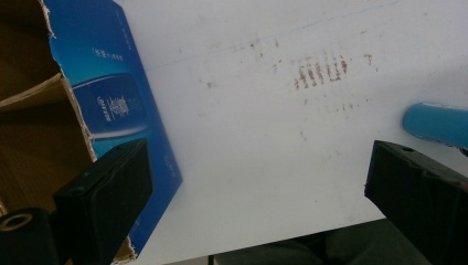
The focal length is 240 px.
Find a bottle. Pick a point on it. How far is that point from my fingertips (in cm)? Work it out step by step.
Where the fingertips would meet: pixel (254, 148), depth ≈ 11.4 cm
Bottle: pixel (436, 125), depth ≈ 27.6 cm
Forward = object depth − fingertip depth = 27.6 − 11.4 = 16.2 cm
Right of the fingertips ≈ 22.5 cm
Down from the fingertips ≈ -1.6 cm
Distance = √(forward² + right² + down²) = √(16.2² + 22.5² + (-1.6)²) = 27.8 cm
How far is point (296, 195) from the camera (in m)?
0.359
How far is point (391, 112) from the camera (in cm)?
32.9
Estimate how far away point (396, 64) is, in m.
0.315
